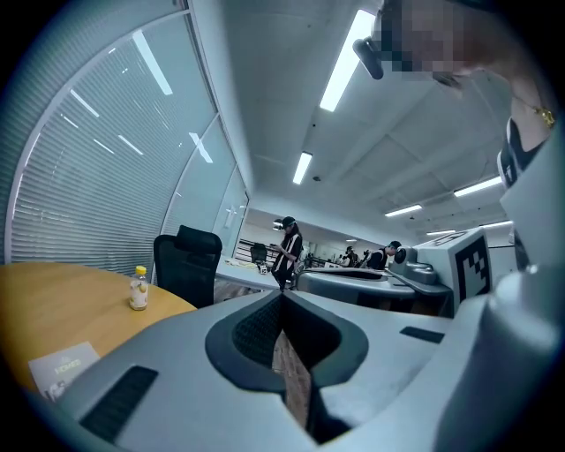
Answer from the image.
Do you think the spot at pixel (386, 178) or the spot at pixel (360, 192) is closer to the camera?
A. the spot at pixel (360, 192) B. the spot at pixel (386, 178)
B
what depth is the spot at pixel (365, 154) at
A. 16.2 feet B. 8.8 feet C. 29.5 feet
B
Distance from the spot at pixel (386, 178) to the spot at pixel (228, 146)?
A. 3.8 feet B. 13.2 feet C. 5.8 feet D. 8.7 feet
B
Any idea how far the spot at pixel (365, 154) is from the spot at pixel (385, 150)?
A. 1.6 feet B. 2.6 feet
A
Which is nearest the camera out of the spot at pixel (228, 146) and the spot at pixel (385, 150)?
A. the spot at pixel (385, 150) B. the spot at pixel (228, 146)
B
Quick one: depth of the spot at pixel (223, 117)?
A. 4.4 feet B. 9.3 feet C. 6.4 feet D. 3.0 feet
A
From this vantage point, how far off is the spot at pixel (345, 174)?
A. 11.6 feet B. 6.0 feet
A
